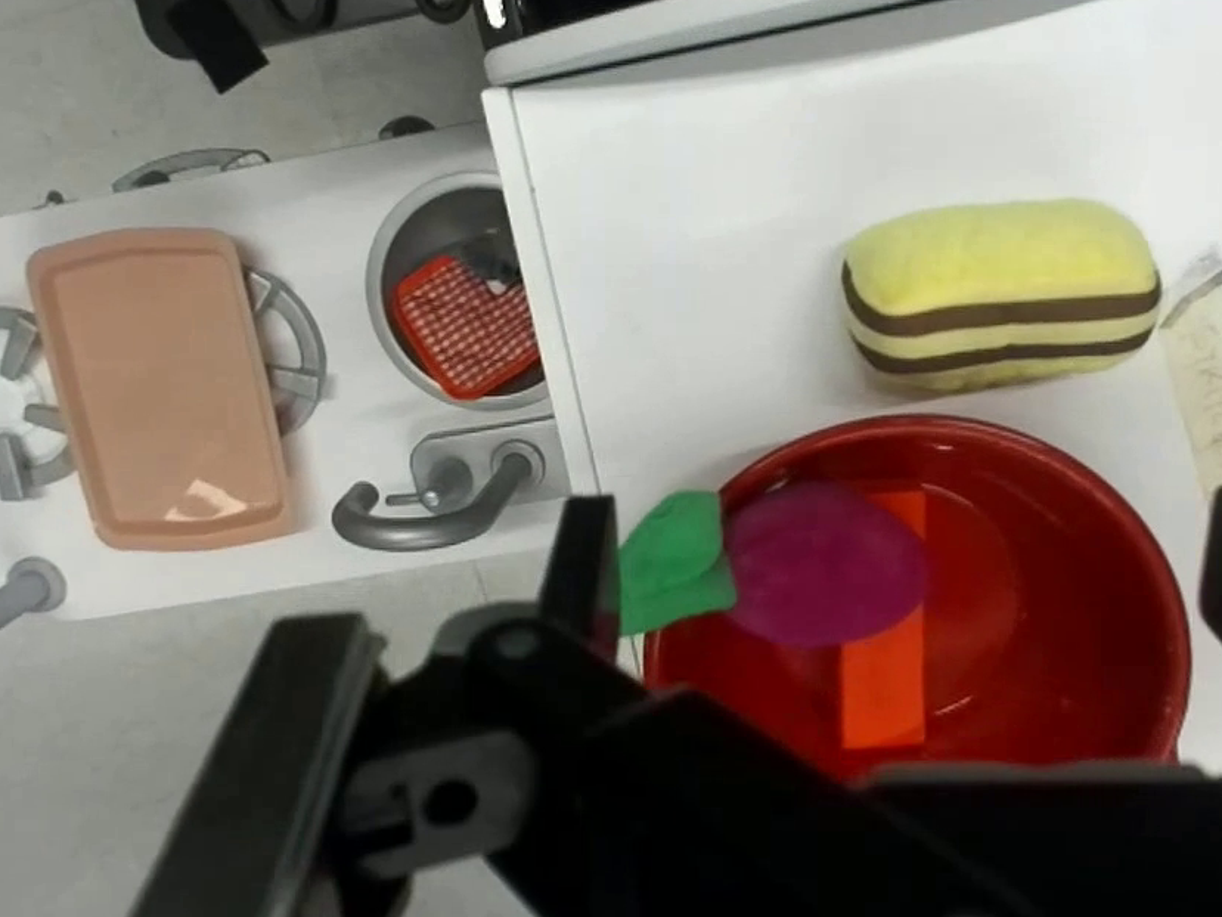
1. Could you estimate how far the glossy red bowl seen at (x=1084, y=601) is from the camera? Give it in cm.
33 centimeters.
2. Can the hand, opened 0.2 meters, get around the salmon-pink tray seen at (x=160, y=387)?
Yes
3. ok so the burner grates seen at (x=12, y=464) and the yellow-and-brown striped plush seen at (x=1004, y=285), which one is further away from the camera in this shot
It's the burner grates.
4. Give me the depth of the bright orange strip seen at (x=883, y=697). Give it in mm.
The bright orange strip seen at (x=883, y=697) sits about 353 millimeters away.
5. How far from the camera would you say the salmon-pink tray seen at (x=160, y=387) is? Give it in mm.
About 741 millimeters from the camera.
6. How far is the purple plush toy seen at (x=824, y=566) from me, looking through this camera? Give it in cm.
30 centimeters or so.
